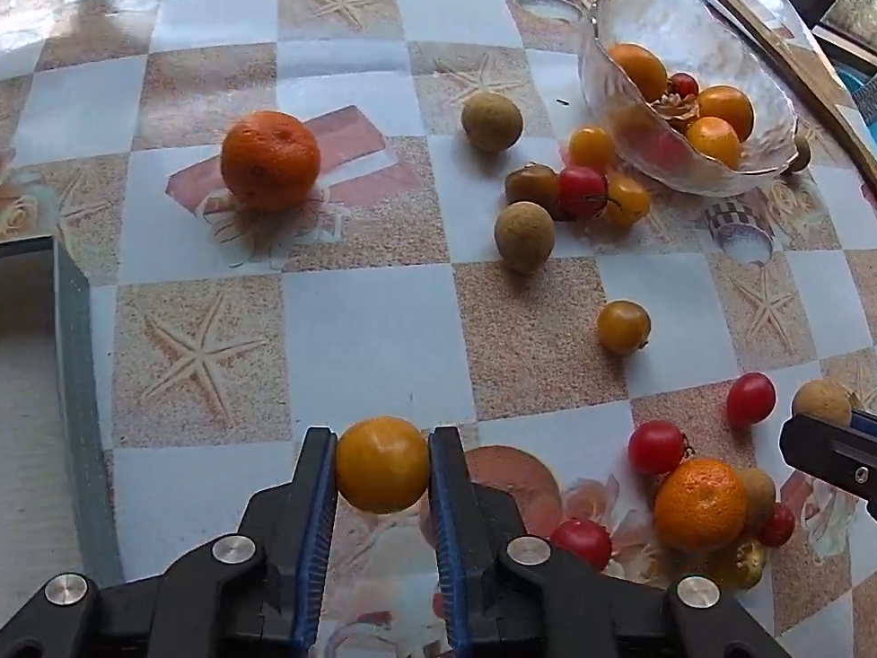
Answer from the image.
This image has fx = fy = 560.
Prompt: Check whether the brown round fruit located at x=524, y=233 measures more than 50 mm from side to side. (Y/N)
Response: N

